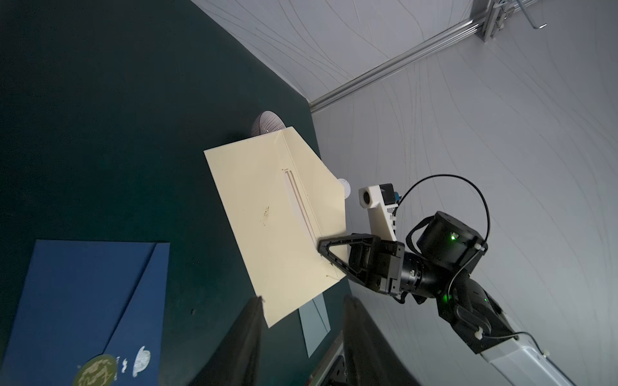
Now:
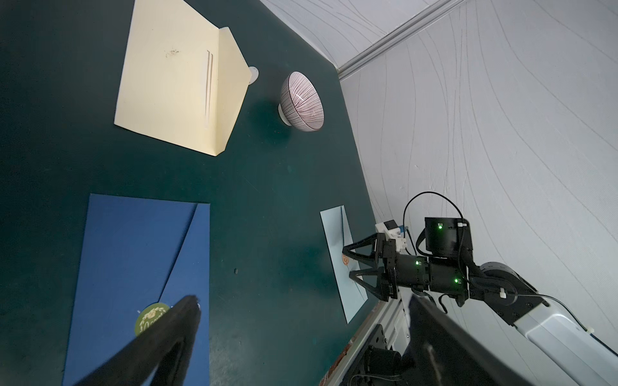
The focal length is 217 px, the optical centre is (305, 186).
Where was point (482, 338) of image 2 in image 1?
[435, 364]
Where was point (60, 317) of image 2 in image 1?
out of view
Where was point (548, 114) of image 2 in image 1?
[483, 161]
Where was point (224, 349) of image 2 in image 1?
out of view
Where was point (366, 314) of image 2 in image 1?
[328, 346]
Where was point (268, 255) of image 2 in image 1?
[228, 292]
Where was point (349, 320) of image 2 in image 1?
[310, 355]
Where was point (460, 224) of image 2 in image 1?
moved
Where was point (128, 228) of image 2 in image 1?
[76, 274]
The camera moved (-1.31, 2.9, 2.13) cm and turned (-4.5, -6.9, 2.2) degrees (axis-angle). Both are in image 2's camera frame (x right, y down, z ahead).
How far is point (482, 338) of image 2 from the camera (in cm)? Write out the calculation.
Match in image 1: (435, 364)
Lens distortion: small, but non-square pixels can throw off triangulation
Depth ≈ 58.7 cm
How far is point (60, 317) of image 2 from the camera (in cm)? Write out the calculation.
Match in image 1: out of view, so can't triangulate
Depth ≈ 16.0 cm
